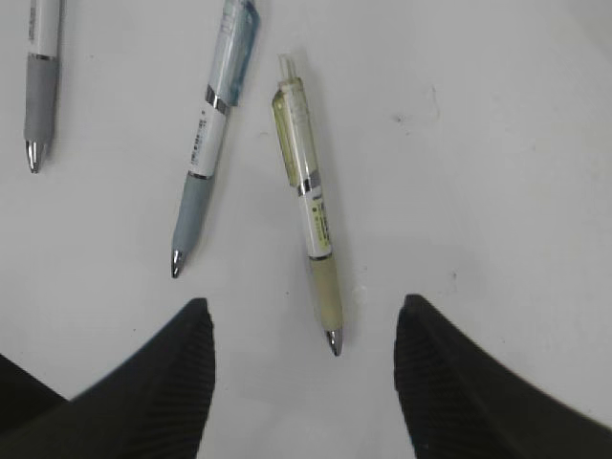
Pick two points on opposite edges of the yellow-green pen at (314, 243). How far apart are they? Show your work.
Real size ~ 14.9 cm
Edges: (281, 56), (335, 354)
Apparent size = sqrt((335 - 281)**2 + (354 - 56)**2) = 303 px
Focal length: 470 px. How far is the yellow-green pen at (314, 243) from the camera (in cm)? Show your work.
Depth = focal length * real size / apparent size = 470 * 14.9 / 303 = 23.1 cm
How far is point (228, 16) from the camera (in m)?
0.21
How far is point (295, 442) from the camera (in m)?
0.27
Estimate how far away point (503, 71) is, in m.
0.21
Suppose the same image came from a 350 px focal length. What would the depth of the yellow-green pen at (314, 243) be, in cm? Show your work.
Depth = focal length * real size / apparent size = 350 * 14.9 / 303 = 17.2 cm
